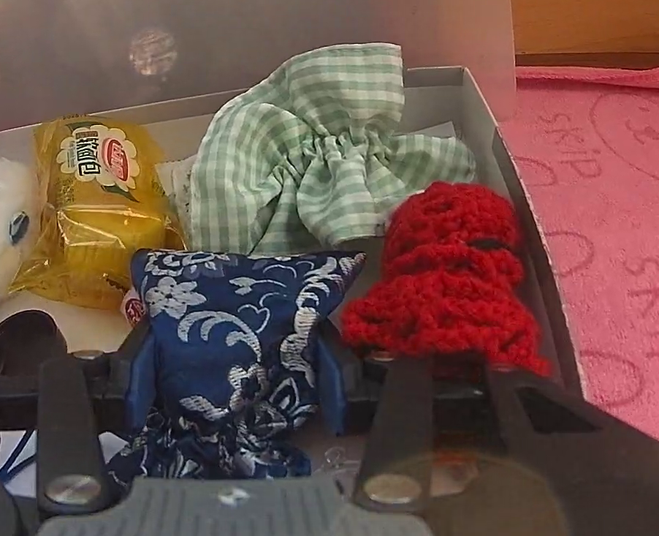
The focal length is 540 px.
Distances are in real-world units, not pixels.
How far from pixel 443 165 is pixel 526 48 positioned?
5.37 inches

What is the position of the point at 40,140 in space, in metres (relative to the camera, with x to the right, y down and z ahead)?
(-0.123, -0.053, 0.205)

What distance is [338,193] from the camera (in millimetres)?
171

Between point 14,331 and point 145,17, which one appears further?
point 145,17

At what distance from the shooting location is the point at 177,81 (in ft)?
0.898

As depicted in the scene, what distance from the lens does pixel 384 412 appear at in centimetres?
8.1

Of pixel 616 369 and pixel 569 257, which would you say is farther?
pixel 569 257

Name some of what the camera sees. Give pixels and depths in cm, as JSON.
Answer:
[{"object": "blue flowered pouch", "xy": [242, 322], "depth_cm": 12.6}]

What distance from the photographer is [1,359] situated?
0.569 ft

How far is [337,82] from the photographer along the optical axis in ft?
0.608

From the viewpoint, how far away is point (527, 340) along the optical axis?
0.406 ft

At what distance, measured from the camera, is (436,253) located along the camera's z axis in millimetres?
140

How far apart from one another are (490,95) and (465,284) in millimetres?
161

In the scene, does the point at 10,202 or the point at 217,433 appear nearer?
the point at 217,433

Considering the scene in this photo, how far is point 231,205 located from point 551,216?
12.7cm

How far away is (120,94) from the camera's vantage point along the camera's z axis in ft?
0.908

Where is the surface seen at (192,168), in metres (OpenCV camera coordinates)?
(-0.048, -0.035, 0.184)

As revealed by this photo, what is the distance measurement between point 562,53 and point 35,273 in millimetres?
295
